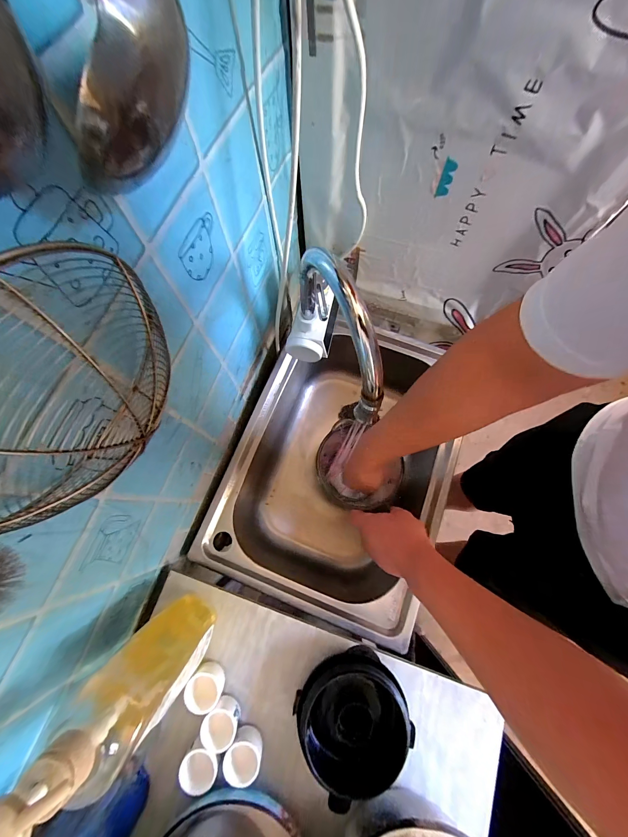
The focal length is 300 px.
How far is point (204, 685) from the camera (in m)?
0.37
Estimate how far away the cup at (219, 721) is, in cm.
38.2
